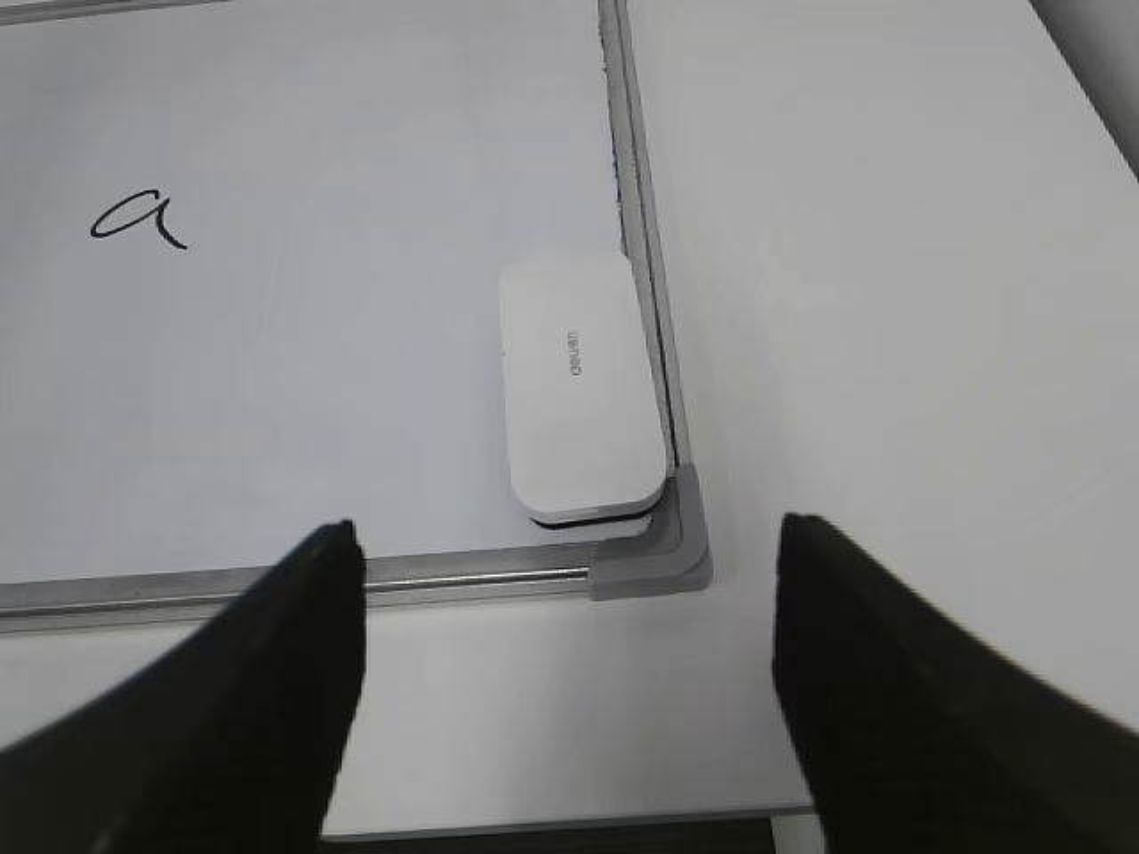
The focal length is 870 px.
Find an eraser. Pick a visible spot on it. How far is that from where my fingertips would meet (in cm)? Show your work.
Where the fingertips would meet: pixel (565, 577), depth ≈ 12.1 cm
Eraser: pixel (573, 385), depth ≈ 35.0 cm
Forward = object depth − fingertip depth = 35.0 − 12.1 = 22.9 cm
Right of the fingertips ≈ 0.1 cm
Down from the fingertips ≈ -2.9 cm
Straight-line distance = √(forward² + right² + down²) = √(22.9² + 0.1² + (-2.9)²) = 23.1 cm
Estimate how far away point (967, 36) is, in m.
0.50
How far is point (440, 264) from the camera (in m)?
0.43
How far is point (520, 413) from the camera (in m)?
0.34
